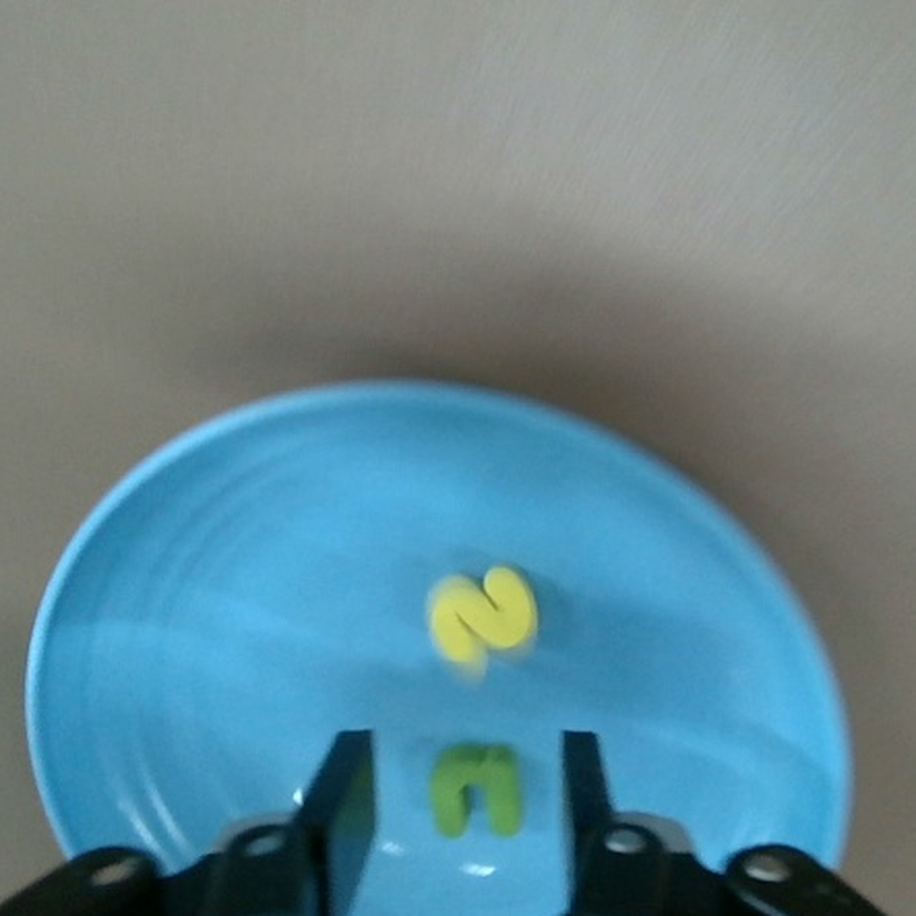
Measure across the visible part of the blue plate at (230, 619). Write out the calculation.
Physical size ~ 18.2 cm
Edges: (29, 670), (828, 670)
Apparent size = 828 - 29 = 799 px
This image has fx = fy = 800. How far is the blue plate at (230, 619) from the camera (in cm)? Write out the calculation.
Depth = focal length * physical size / apparent size = 800 * 18.2 / 799 = 18.2 cm
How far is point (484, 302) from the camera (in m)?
0.180
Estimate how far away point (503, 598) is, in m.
0.190
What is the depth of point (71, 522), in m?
0.208
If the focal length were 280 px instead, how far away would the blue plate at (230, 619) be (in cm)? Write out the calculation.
Depth = focal length * physical size / apparent size = 280 * 18.2 / 799 = 6.4 cm
